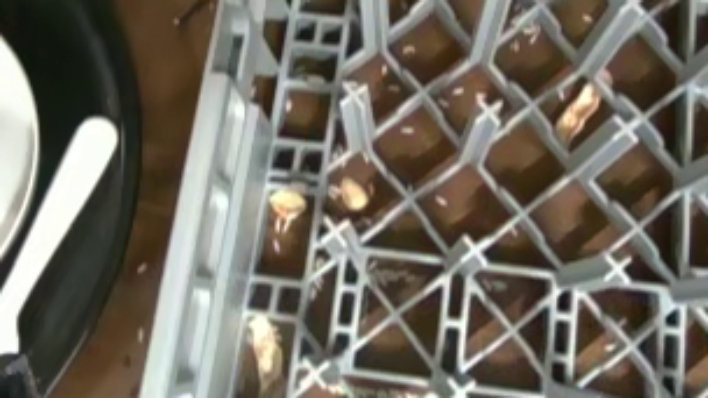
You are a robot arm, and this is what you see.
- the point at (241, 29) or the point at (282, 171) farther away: The point at (282, 171).
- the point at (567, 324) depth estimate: 35.4 centimetres.
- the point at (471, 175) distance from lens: 37.6 centimetres.
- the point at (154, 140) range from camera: 39.3 centimetres.
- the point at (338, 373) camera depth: 35.1 centimetres.
